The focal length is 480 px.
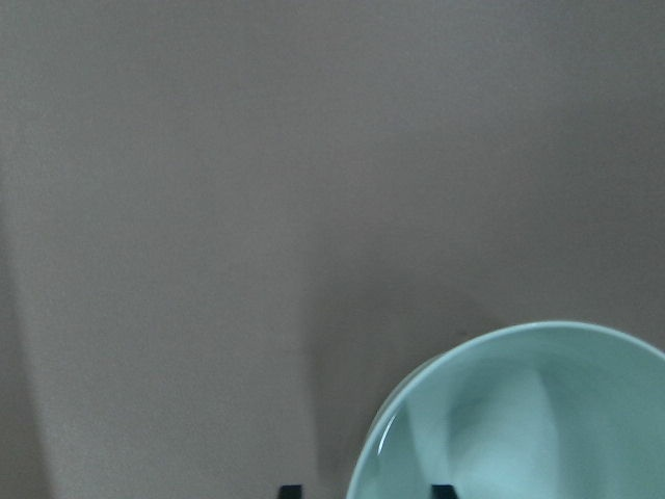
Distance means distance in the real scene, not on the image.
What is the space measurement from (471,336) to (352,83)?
105 mm

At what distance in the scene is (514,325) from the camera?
18.1 centimetres

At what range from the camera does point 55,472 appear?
0.535 ft

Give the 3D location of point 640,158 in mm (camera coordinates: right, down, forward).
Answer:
(122, -37, 191)

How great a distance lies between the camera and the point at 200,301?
0.564 feet

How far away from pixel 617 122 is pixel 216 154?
15.7 cm

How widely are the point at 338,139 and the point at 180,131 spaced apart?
58mm

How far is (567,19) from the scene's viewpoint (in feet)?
0.633

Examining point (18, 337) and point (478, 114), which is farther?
point (478, 114)

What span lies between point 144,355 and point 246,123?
0.091m

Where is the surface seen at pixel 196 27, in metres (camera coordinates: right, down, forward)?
(-0.051, -0.084, 0.180)

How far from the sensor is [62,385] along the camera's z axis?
6.52 inches

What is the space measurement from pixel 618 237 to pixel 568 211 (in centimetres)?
2.2

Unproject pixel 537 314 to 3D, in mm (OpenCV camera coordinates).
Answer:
(77, 23, 182)

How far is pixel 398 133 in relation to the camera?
0.183 metres

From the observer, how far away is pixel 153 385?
16.8 centimetres

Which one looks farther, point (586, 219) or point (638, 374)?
point (586, 219)

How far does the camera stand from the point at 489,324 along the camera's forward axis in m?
0.180

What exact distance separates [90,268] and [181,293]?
0.107ft

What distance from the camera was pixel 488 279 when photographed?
182 millimetres
